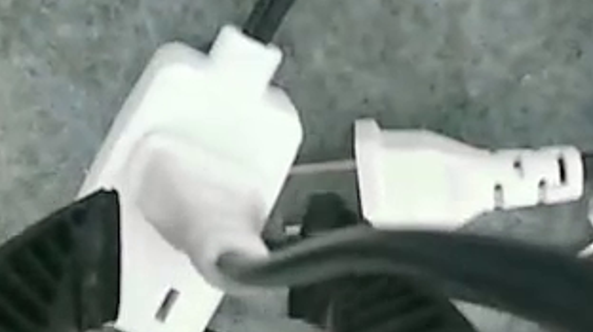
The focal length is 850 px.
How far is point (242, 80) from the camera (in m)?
0.14
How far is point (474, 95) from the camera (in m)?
0.16
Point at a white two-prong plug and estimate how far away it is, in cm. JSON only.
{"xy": [451, 171], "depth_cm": 15.1}
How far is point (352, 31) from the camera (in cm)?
15.4
